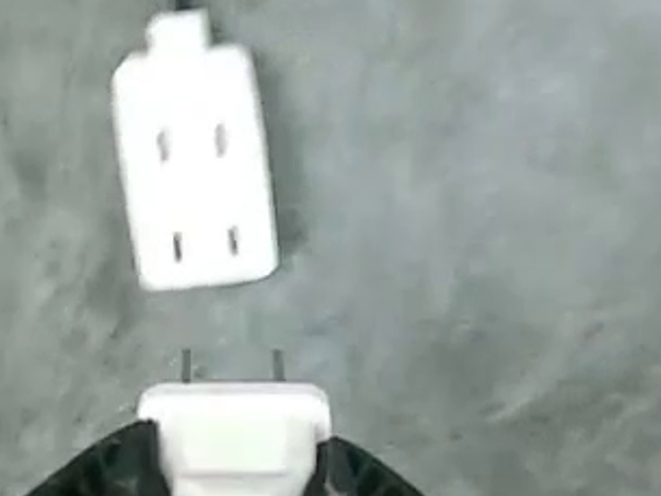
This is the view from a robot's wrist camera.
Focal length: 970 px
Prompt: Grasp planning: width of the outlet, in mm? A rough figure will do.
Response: about 31 mm

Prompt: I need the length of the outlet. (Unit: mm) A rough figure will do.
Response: about 57 mm

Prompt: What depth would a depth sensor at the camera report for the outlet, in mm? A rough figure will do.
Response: about 205 mm

